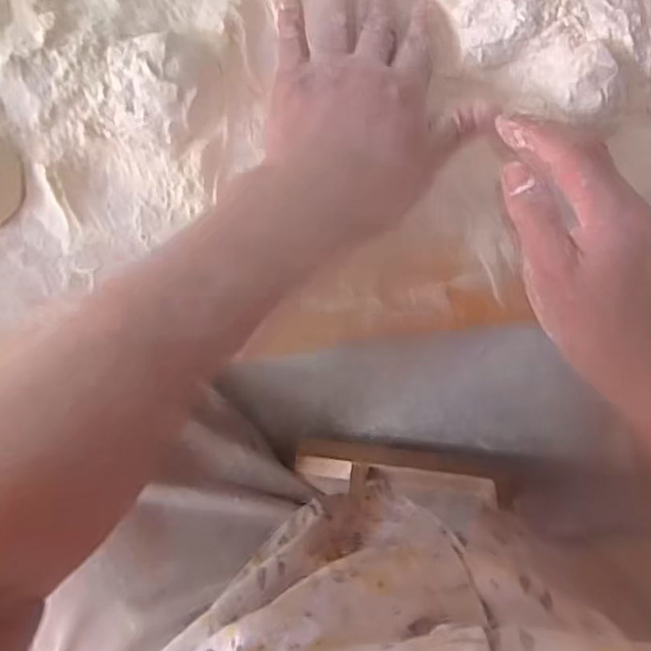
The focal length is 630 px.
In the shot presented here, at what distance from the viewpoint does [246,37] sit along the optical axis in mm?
362

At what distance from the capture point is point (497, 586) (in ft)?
1.016

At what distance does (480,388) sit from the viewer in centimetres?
84.9

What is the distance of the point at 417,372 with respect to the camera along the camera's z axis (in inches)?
32.58

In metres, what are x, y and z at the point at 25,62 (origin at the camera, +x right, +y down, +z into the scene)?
(-0.161, -0.146, 0.341)

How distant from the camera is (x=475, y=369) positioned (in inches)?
33.06

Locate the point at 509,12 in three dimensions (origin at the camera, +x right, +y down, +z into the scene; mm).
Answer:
(106, -180, 322)

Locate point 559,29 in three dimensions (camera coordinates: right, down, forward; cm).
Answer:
(13.5, -17.0, 32.1)

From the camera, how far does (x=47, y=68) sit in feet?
1.121

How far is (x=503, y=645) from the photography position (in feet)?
0.836

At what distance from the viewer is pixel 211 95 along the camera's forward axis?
361 mm

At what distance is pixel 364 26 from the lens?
33.5 cm
